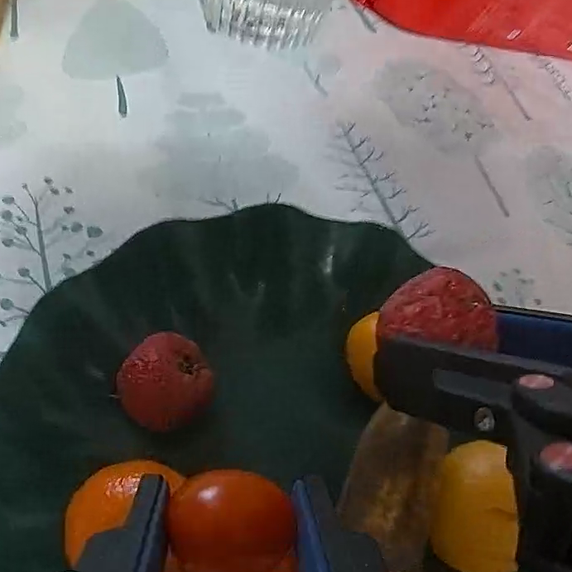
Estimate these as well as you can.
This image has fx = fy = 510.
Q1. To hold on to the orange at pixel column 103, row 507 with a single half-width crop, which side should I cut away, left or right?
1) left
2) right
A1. 2

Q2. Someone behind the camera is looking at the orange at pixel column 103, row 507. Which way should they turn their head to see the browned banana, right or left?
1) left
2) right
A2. 2

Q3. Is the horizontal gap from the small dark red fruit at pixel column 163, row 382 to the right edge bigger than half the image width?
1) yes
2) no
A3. 1

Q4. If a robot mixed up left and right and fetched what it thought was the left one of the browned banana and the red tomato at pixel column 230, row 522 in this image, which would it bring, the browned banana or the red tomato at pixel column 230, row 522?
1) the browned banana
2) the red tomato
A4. 1

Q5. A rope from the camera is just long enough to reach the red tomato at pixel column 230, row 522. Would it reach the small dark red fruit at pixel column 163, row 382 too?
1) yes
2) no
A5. 2

